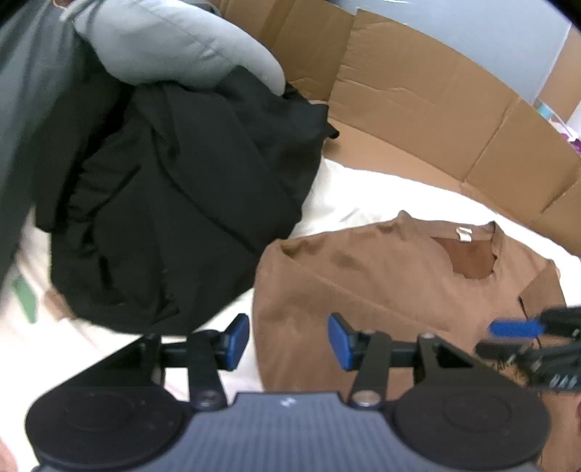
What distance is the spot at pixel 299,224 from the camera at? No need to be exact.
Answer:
10 inches
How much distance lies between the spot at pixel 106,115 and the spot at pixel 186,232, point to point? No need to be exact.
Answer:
6 inches
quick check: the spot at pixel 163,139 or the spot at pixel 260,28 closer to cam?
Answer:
the spot at pixel 163,139
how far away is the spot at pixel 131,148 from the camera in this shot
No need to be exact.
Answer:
7 inches
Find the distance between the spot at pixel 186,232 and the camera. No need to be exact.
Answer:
7 inches
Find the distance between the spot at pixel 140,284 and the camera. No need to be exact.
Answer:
7 inches
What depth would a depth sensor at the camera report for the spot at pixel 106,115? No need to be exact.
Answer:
7 inches
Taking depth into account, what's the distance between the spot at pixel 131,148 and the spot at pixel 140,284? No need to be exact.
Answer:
4 inches
